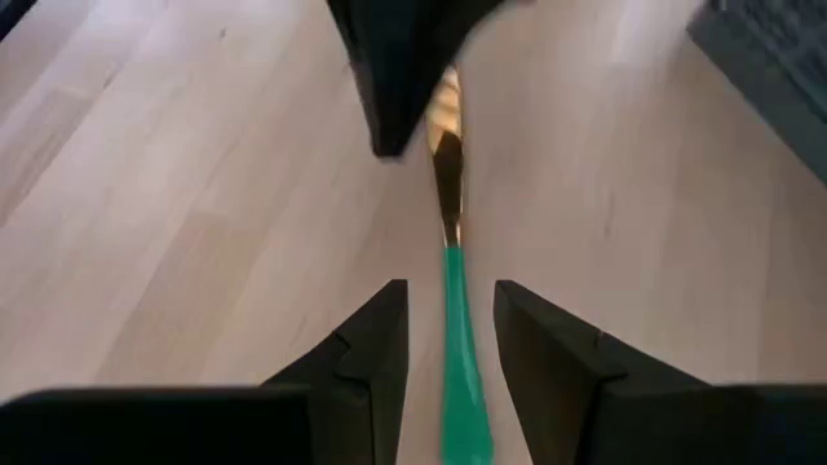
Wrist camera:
up/down move to align with the teal handle at column 455, row 349 (tool frame) = Down 2.4 inches
approach-axis distance from the jaw tips to the teal handle at column 455, row 349 = 2.5 inches
